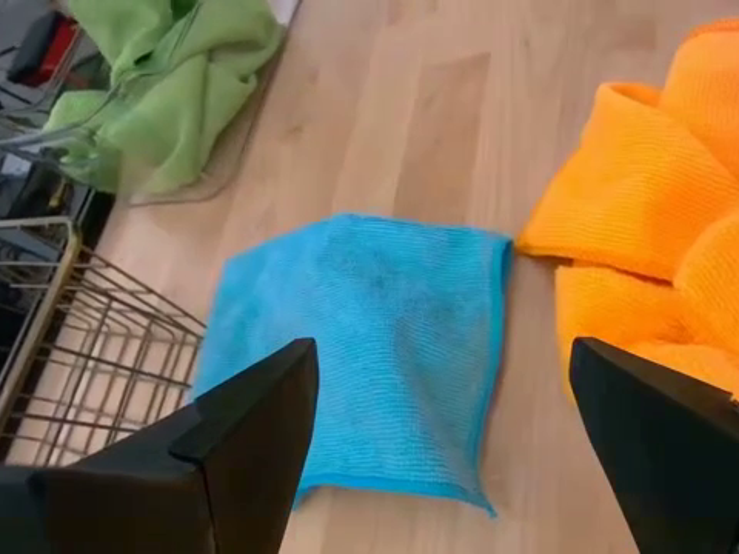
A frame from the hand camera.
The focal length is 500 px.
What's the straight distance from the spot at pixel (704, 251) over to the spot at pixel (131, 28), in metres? 0.429 m
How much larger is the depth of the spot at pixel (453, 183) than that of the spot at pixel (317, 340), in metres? 0.047 m
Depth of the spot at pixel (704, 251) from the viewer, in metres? 0.158 m
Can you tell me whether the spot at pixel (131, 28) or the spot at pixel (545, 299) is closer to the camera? The spot at pixel (545, 299)
